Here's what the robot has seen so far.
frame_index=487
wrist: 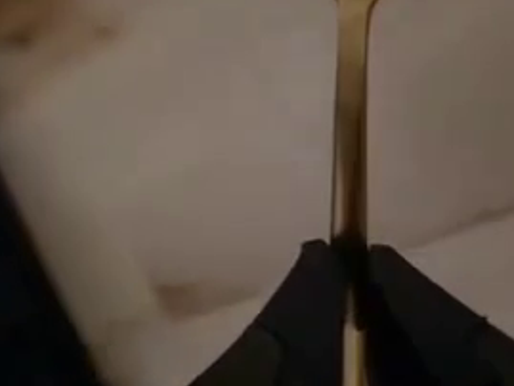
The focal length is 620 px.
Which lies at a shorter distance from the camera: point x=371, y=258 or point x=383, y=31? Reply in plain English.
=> Of point x=371, y=258 and point x=383, y=31, the one in front from the camera's view is point x=371, y=258.
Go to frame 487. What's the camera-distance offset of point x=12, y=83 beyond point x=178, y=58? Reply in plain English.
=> The depth gap between point x=178, y=58 and the farther point x=12, y=83 is 1.6 inches.
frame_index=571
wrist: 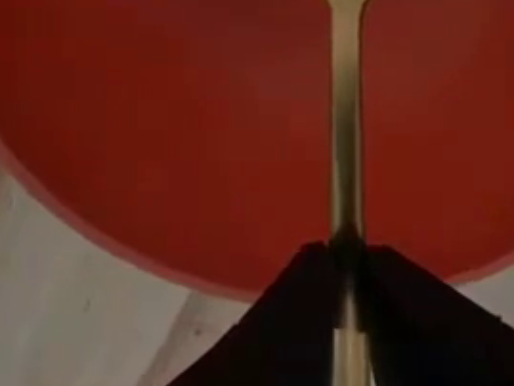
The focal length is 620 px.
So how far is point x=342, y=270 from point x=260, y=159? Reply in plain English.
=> distance from point x=342, y=270 to point x=260, y=159 is roughly 2.4 inches
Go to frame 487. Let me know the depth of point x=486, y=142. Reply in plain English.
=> Looking through the camera, point x=486, y=142 is about 6.3 inches away.
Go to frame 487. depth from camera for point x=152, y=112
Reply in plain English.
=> Looking through the camera, point x=152, y=112 is about 8.3 inches away.
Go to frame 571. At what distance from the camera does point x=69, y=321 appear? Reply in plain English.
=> The distance between the lens and point x=69, y=321 is 9.2 inches.
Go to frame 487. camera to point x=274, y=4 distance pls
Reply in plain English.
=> The range from the camera to point x=274, y=4 is 7.0 inches.
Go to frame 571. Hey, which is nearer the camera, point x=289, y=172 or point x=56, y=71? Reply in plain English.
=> Comparing point x=289, y=172 with point x=56, y=71, the nearer to the camera is point x=56, y=71.
